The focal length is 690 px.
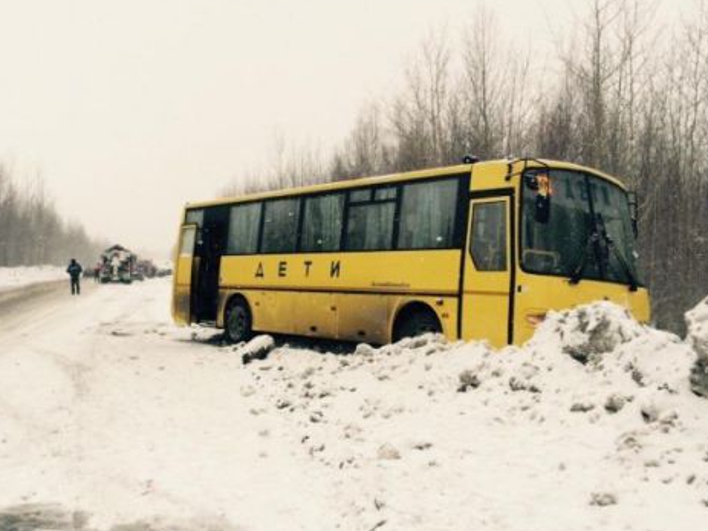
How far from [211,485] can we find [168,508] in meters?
0.63

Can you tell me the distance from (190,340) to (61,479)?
10956 millimetres

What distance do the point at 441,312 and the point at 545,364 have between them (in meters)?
3.55

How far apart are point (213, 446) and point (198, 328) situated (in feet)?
43.2

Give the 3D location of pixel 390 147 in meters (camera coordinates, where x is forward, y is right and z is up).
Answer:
(36.86, 1.96, 6.31)

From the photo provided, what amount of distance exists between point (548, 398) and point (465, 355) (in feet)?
6.01

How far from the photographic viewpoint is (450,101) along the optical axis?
2823 cm

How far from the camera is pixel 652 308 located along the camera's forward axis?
72.0 feet

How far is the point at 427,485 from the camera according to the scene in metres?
5.23

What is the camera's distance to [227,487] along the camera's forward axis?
5.56 m

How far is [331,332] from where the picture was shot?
12.8 meters

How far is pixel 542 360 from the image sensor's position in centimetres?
721

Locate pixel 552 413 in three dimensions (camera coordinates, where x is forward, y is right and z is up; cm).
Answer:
(617, 176, -131)

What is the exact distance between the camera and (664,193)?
23.6 meters

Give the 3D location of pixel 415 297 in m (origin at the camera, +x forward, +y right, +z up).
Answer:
(11.12, 0.98, -0.51)

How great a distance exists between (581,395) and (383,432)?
6.17 ft

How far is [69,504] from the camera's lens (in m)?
4.93

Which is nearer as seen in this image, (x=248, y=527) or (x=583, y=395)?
(x=248, y=527)

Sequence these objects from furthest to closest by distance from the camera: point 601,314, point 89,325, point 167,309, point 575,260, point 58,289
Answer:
1. point 58,289
2. point 167,309
3. point 89,325
4. point 575,260
5. point 601,314

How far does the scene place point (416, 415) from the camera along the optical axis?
23.0 ft

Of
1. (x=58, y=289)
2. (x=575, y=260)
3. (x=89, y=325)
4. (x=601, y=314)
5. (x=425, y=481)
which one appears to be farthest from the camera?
(x=58, y=289)

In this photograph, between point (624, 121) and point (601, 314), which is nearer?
point (601, 314)
